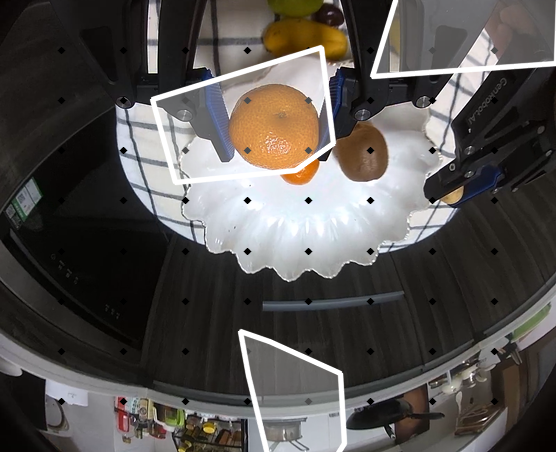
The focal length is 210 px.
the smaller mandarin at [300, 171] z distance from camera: 208mm
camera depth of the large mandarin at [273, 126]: 91mm
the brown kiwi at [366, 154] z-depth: 192mm
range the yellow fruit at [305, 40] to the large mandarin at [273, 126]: 116mm
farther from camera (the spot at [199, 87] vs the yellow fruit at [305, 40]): the yellow fruit at [305, 40]
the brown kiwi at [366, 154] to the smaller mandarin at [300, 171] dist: 69mm
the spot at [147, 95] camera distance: 63mm
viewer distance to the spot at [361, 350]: 581mm
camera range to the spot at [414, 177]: 219mm
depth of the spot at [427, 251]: 895mm
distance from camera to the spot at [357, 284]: 774mm
